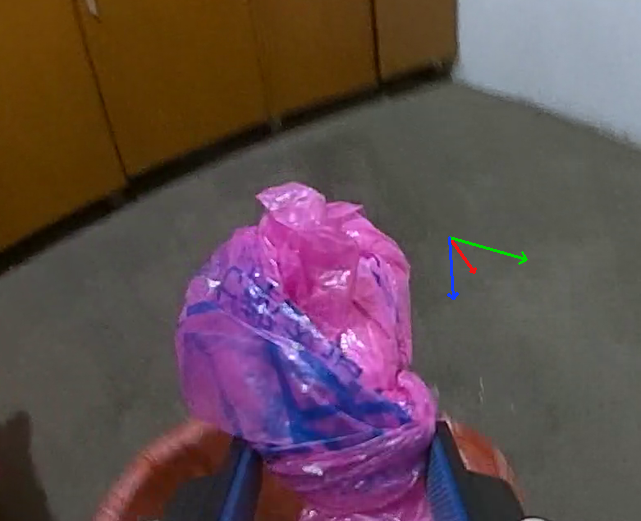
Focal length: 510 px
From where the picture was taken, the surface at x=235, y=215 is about 112.0 cm away.
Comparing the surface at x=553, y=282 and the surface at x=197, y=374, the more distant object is the surface at x=553, y=282.
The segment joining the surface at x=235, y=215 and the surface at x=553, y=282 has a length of 68.4 cm.
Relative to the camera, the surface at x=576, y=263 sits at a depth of 86.1 cm.
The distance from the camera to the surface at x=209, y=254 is 102.0 cm.
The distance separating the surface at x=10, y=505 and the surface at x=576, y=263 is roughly 106.4 cm.
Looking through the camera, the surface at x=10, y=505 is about 60.2 cm away.
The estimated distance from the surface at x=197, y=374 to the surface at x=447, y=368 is 65.3 cm.
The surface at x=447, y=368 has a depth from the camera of 71.4 cm.
